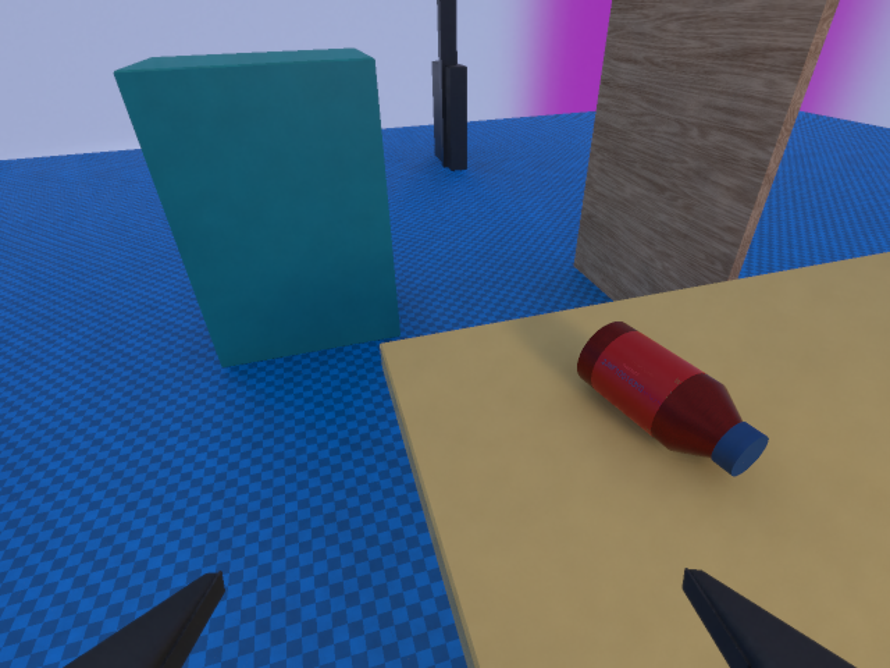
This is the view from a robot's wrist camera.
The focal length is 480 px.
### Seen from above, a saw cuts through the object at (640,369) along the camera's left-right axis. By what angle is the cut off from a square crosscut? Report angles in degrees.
28 deg.

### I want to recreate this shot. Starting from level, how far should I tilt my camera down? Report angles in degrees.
35 deg.

